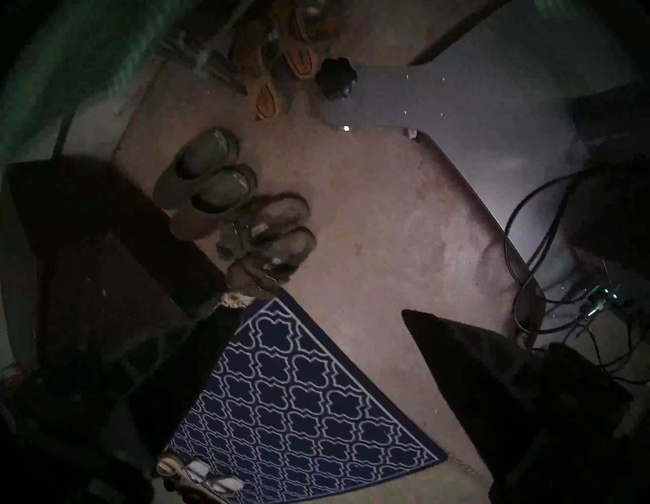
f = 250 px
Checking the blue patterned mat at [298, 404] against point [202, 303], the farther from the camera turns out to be the blue patterned mat at [298, 404].
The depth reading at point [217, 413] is 786 mm.
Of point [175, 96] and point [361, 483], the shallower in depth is point [175, 96].
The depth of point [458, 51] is 341 mm.
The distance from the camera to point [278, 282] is 550 mm.
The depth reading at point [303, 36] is 392 mm.
